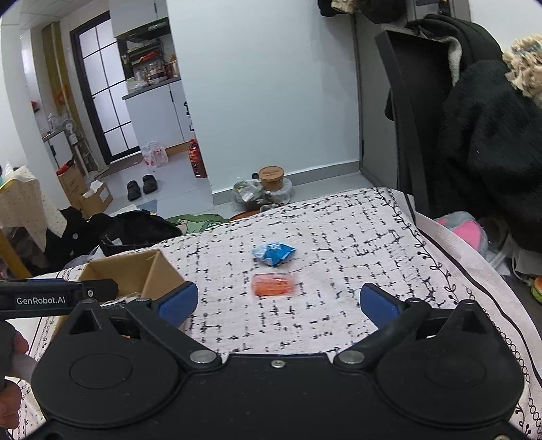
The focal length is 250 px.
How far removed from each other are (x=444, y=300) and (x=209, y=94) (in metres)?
1.320

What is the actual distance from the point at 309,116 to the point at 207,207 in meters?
0.807

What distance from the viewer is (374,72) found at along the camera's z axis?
106.0 cm

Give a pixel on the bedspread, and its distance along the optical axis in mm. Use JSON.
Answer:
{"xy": [356, 237], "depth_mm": 396}

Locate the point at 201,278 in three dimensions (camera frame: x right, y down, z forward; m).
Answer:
(-0.126, 0.090, 0.389)

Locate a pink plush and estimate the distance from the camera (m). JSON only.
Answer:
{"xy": [467, 230], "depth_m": 0.297}

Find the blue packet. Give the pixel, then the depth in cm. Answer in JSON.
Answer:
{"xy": [275, 253], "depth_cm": 37.1}

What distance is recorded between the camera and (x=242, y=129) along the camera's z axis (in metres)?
1.315

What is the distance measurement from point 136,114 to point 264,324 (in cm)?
259.4

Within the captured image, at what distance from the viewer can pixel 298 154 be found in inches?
57.28

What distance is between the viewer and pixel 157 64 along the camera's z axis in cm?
207.4

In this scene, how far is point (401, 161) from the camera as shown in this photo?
461mm

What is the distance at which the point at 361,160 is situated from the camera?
1522mm

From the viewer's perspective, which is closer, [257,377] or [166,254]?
[257,377]

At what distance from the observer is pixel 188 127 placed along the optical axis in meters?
2.320

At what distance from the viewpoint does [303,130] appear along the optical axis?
137.0 centimetres

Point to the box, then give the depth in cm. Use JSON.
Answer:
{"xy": [159, 270], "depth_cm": 28.9}

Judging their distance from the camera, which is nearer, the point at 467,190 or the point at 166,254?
the point at 467,190

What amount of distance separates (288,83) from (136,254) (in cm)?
121.2

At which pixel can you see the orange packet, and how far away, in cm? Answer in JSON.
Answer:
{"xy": [273, 284], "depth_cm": 33.5}

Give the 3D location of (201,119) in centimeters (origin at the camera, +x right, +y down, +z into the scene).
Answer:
(-41.8, -56.0, 123.7)

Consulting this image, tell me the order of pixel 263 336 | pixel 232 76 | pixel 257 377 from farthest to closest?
pixel 232 76, pixel 263 336, pixel 257 377
